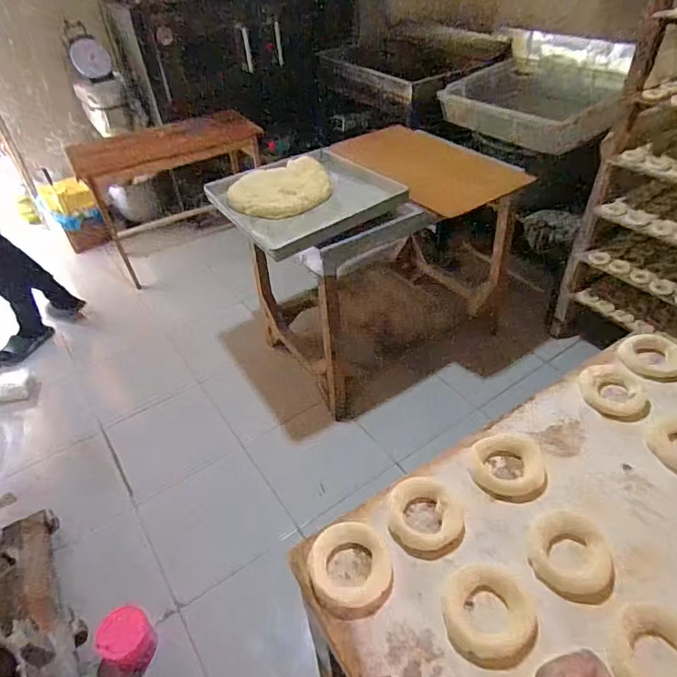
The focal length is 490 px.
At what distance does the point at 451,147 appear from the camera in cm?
196.8

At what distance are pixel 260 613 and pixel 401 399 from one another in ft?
3.115

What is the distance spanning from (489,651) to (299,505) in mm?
1342

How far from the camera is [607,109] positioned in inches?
65.30

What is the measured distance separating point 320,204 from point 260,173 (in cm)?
26.0

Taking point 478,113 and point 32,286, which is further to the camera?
point 32,286

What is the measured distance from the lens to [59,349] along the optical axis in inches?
98.03

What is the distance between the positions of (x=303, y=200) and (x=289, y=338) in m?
0.672

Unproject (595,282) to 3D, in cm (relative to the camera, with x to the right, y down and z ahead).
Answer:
(101.0, -21.9, 193.9)

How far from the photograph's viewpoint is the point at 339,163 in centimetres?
178.1

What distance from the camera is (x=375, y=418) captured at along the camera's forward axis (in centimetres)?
196.3

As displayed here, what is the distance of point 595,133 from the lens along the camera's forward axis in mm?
1715

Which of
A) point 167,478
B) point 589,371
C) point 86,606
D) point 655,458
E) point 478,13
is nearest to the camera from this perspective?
point 655,458

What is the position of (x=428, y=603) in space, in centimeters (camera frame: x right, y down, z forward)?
(8.7, 25.6, 47.7)

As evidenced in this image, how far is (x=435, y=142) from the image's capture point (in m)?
1.998

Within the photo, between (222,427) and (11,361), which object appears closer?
(222,427)

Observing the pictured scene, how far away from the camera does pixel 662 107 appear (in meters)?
1.423

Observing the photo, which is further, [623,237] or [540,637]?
[623,237]

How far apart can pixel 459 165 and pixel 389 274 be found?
0.601 metres

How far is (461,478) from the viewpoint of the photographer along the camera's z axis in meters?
0.579

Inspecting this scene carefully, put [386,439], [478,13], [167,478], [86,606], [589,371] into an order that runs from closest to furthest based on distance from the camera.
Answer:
[589,371] → [86,606] → [167,478] → [386,439] → [478,13]

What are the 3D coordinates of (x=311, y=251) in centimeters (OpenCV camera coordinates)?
(-8.0, -26.3, 148.2)

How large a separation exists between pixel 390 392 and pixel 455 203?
32.26 inches
